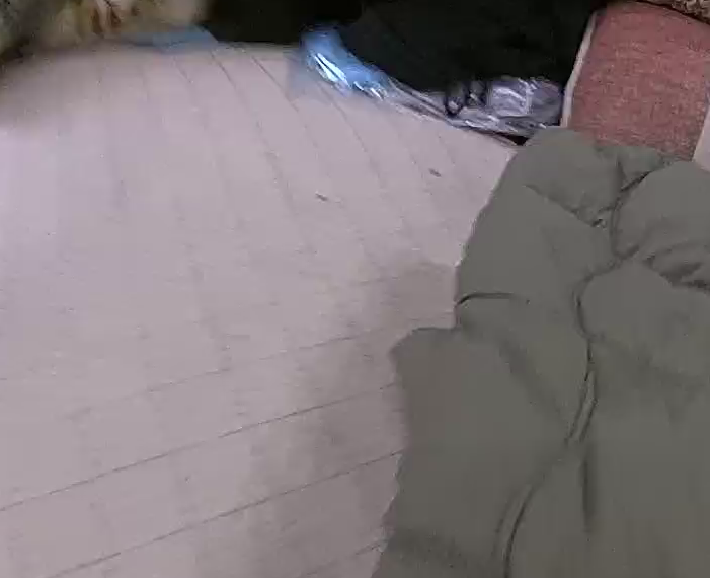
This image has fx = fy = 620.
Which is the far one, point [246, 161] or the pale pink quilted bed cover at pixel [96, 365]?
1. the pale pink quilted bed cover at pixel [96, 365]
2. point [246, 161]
2. point [246, 161]
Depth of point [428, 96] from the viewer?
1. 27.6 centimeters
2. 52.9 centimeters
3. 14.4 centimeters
2. 52.9 centimeters
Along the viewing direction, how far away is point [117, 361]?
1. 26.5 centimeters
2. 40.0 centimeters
1. 26.5 centimeters
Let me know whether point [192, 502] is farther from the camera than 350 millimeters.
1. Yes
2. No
2. No
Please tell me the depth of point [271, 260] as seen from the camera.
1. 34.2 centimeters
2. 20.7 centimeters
1. 34.2 centimeters
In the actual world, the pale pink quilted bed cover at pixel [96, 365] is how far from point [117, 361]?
1.0 centimeters
